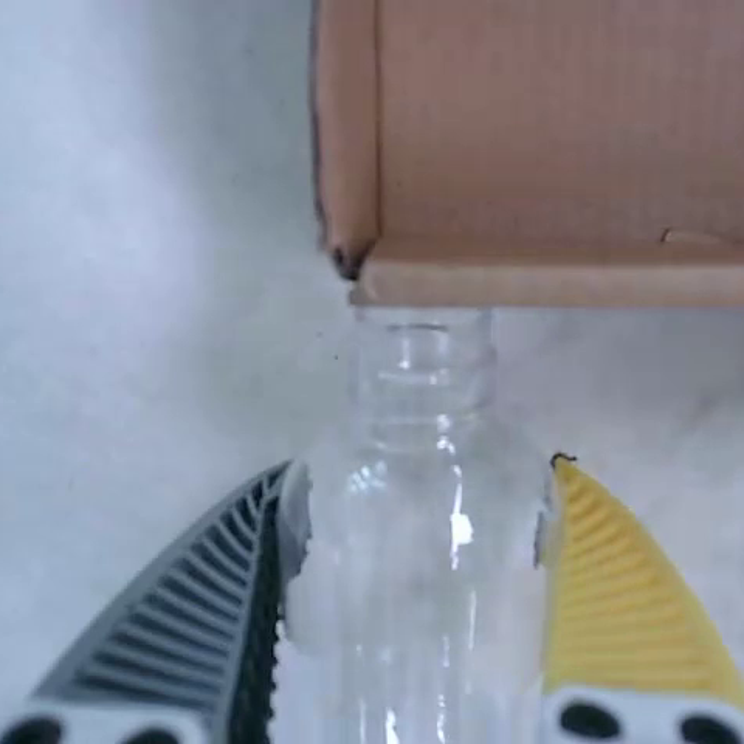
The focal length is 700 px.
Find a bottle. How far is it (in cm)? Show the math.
Position in the image: (416, 518)
Endpoints: (279, 526), (551, 526)
Size in pixels = 551 - 279 = 272 px
Actual size ≈ 5.1 cm
Depth = focal length × actual size / size in pixels = 700 × 5.1 / 272 = 13.1 cm
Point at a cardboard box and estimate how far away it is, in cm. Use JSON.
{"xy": [520, 151], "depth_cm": 12.3}
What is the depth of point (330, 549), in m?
0.127
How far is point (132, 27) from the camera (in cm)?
12.4
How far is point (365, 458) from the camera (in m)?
0.131
